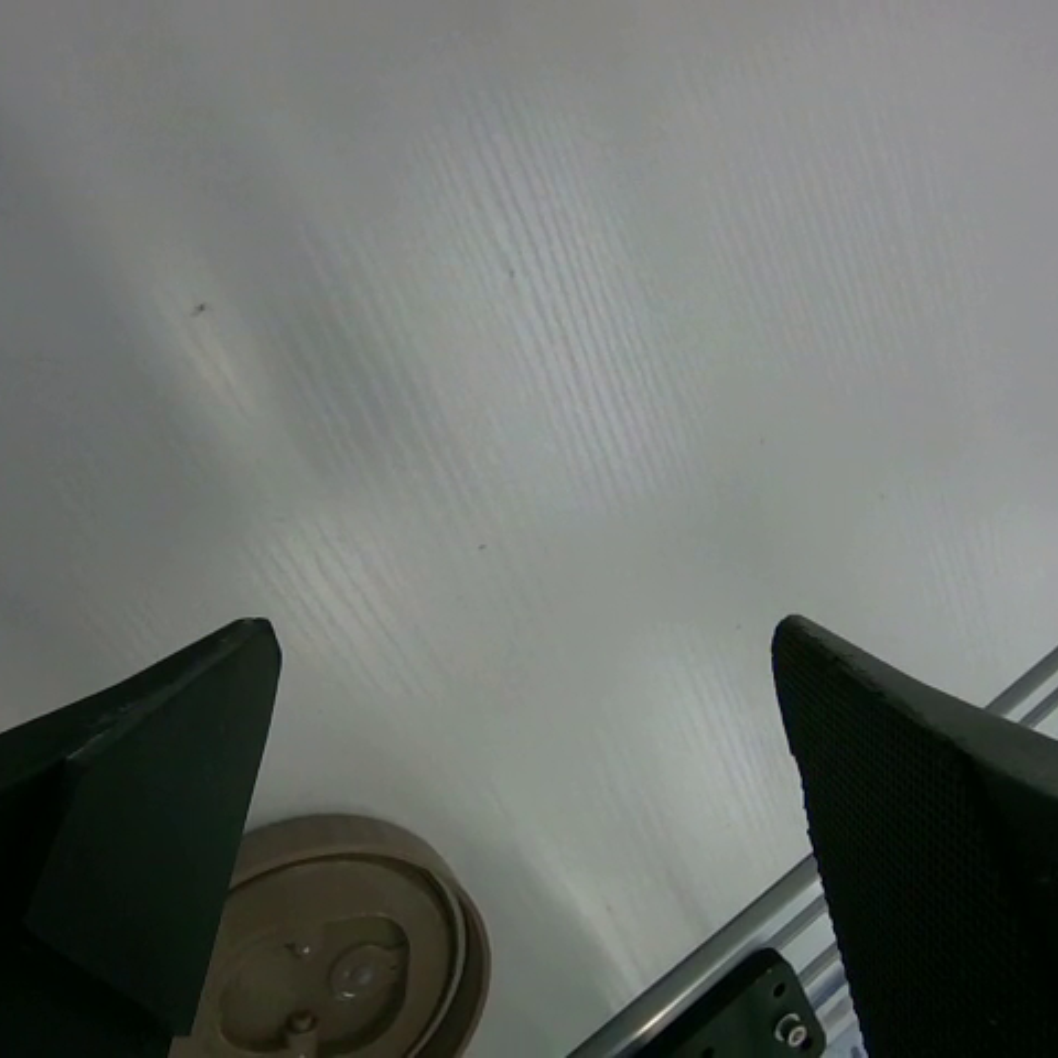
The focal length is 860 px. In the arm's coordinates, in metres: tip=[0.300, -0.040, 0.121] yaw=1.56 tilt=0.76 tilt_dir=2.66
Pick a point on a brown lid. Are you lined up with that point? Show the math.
Brown lid: pixel (351, 953)
Where the gripper would land if lowered vertically: (371, 525)
Gap right in the picture ≈ -0.013 m
Gap up in the picture ≈ -0.138 m
Picture right, in the arm's axes = (cos(yaw), sin(yaw)) = (cos(1.56), sin(1.56)) = (0.011, 1.000)
Picture up, in the arm's axes = (-sin(yaw), cos(yaw)) = (-1.000, 0.011)
Move = gap right * picture right + gap up * picture up = -0.013 * (0.011, 1.000) + (-0.138) * (-1.000, 0.011) = (0.138, -0.015) m
Goal = tip + move = (0.300, -0.040) + (0.138, -0.015) = (0.438, -0.055) m
Distance to move = sqrt(0.138^2 + (-0.015)^2) = 0.139 m
Lined up (within 0.02 m)? 0.139 >= 0.02, so no
